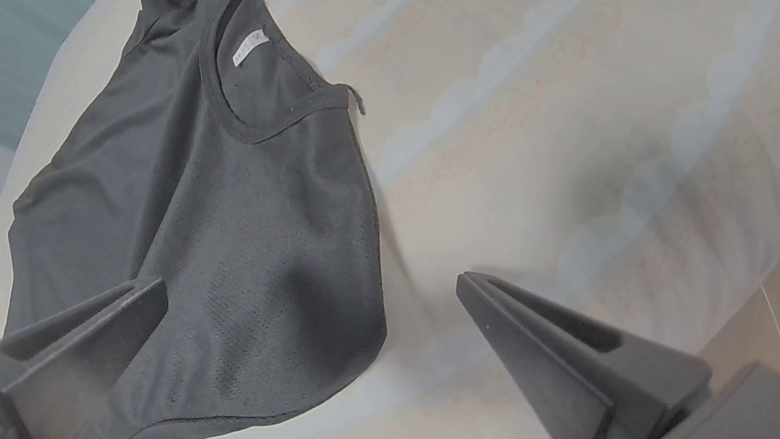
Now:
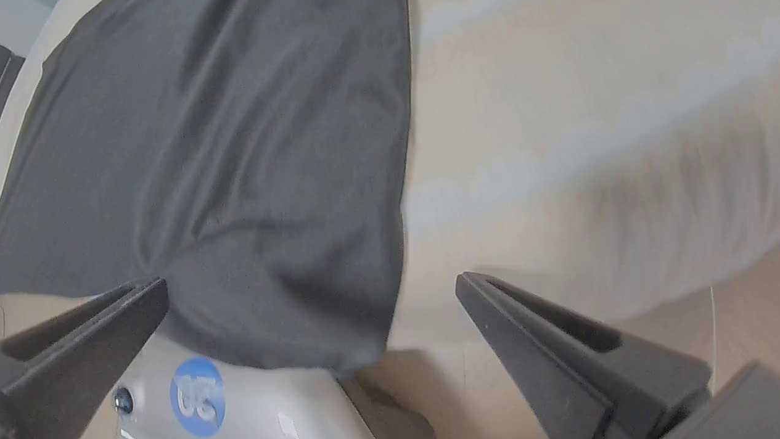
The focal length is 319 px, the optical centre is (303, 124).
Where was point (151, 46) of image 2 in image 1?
[113, 207]
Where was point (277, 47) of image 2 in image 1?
[241, 203]
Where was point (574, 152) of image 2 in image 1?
[585, 257]
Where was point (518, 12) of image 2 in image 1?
[485, 114]
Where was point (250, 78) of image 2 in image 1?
[221, 243]
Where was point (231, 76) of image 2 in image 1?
[201, 242]
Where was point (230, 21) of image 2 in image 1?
[187, 177]
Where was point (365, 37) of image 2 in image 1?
[332, 183]
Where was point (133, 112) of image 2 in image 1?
[109, 285]
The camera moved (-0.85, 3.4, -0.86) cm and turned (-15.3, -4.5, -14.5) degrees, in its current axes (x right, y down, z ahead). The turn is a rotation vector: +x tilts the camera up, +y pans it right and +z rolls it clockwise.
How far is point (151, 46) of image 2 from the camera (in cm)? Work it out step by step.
Same point in image 1: (113, 207)
Lens distortion: too large to triangulate
Depth by eye ≈ 26.8 cm
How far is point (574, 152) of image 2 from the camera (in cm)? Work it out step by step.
Same point in image 1: (585, 257)
Lens distortion: too large to triangulate
Depth by eye ≈ 8.9 cm
